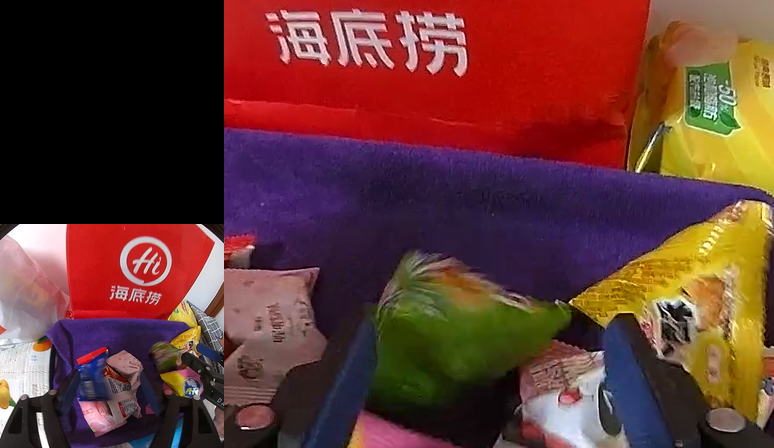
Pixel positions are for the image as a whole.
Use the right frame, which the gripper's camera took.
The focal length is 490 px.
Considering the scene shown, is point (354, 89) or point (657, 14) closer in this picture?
point (354, 89)

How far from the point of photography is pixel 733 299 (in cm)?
13.7

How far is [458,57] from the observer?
181 mm

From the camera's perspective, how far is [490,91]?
191 mm

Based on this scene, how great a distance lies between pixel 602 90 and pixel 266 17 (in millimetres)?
146

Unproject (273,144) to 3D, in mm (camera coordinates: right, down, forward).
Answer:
(-116, -39, 232)

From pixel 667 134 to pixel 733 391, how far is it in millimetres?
121

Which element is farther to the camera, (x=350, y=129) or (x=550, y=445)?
(x=350, y=129)

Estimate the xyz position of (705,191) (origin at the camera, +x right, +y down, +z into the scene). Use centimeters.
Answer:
(8.8, -1.3, 19.8)

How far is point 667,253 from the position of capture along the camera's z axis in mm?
156

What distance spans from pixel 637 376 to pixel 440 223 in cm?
15.1

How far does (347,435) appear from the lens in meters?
0.089

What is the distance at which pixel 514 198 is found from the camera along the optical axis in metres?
0.221

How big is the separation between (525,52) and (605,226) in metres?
0.086

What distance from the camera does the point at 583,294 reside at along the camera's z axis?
18.9 centimetres

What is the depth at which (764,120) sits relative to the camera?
8.28 inches

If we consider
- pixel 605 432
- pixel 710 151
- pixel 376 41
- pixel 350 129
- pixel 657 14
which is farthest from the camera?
pixel 657 14
